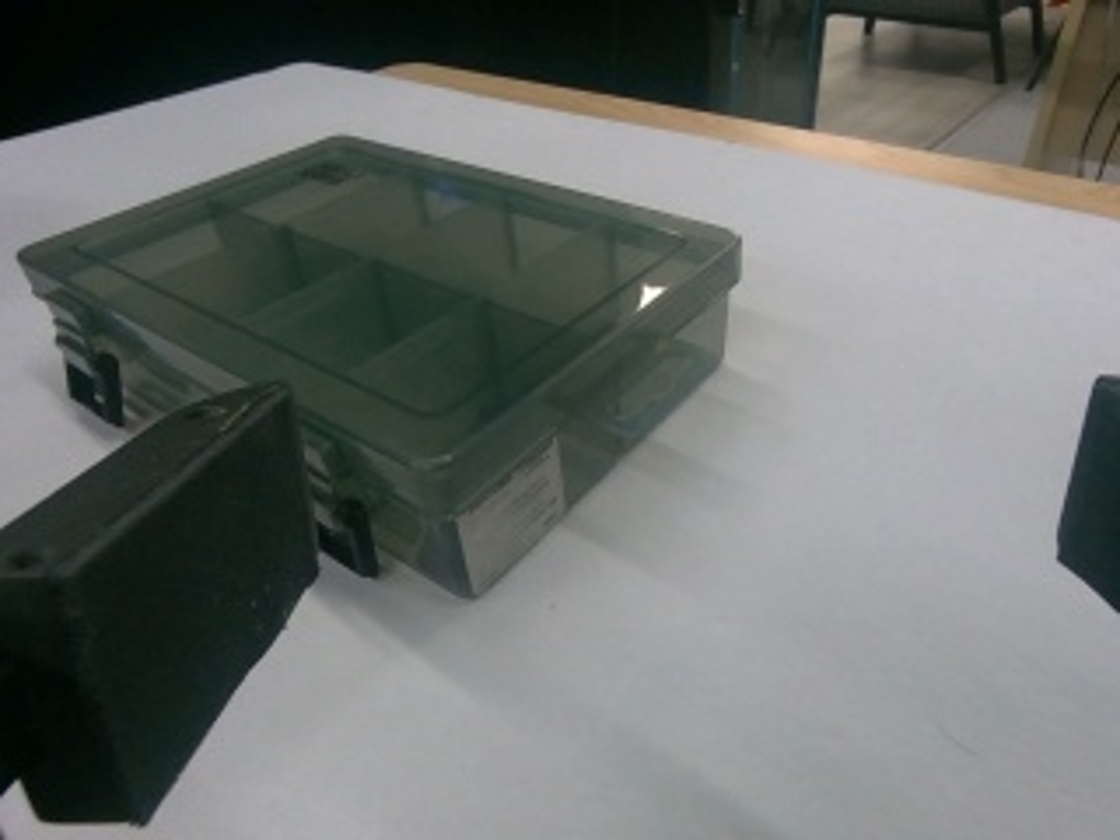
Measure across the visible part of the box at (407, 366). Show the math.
Actual span ≈ 20.6 cm
Edge pixels: (25, 274), (654, 427)
Span in pixels = sqrt((654 - 25)^2 + (427 - 274)^2) = 647 px
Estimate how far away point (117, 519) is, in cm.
6.0
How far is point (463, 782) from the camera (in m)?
0.151
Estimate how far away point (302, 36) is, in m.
1.032
